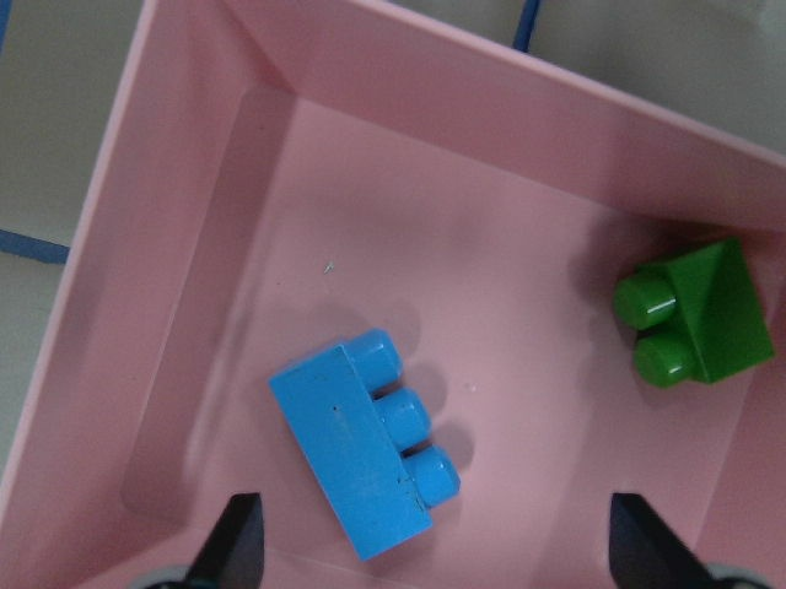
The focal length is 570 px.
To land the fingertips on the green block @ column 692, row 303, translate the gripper 127mm to the right, 41mm up and 117mm forward.
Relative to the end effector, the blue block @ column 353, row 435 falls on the left.
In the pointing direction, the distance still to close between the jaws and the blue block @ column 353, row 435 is 98mm.
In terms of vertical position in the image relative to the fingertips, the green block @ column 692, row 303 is further up.
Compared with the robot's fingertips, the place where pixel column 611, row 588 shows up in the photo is lower.
